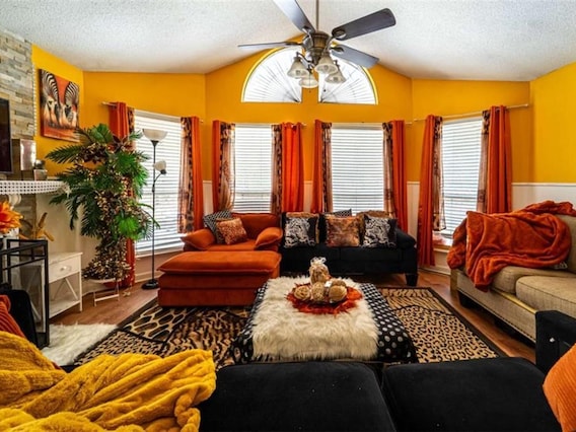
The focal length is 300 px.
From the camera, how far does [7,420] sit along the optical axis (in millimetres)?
700

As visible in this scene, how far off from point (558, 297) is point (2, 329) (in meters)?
2.90

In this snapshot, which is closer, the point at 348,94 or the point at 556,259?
the point at 556,259

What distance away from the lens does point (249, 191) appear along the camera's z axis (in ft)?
15.1

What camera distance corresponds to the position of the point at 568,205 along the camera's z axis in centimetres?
302

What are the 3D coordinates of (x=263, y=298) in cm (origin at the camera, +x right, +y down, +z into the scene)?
(-18, 60, 220)

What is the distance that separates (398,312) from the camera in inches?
113

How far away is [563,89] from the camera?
3.38 m

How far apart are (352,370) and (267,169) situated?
362 centimetres

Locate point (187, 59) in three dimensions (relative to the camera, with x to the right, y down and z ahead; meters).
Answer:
(-1.31, -2.05, 4.03)

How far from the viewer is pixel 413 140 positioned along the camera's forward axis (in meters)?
4.46

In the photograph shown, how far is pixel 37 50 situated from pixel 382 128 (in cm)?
419

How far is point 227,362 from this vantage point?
2.13 meters

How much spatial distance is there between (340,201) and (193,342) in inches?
116

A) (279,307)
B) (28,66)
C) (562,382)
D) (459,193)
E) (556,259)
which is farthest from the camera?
(459,193)

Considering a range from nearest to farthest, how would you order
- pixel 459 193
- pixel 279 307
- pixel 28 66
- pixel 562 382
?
pixel 562 382, pixel 279 307, pixel 28 66, pixel 459 193

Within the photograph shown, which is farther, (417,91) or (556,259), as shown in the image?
(417,91)

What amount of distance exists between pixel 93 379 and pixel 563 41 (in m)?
4.52

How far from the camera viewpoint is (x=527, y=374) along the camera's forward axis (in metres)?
1.22

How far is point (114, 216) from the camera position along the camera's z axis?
10.9 feet

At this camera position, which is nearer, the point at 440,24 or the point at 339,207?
the point at 440,24

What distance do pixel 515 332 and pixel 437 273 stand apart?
1.81 m

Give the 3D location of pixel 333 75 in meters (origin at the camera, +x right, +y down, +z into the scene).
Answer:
(0.37, -1.15, 2.46)
